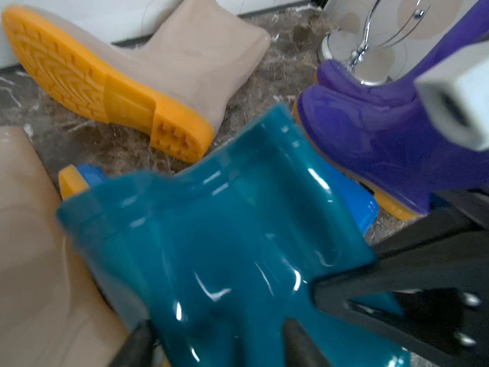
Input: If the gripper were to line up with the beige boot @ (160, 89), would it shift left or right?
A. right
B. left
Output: B
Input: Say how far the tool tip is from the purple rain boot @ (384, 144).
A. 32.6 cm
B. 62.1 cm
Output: A
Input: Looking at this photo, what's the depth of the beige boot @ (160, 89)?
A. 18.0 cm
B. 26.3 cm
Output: B
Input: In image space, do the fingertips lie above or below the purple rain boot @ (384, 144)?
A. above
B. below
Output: B
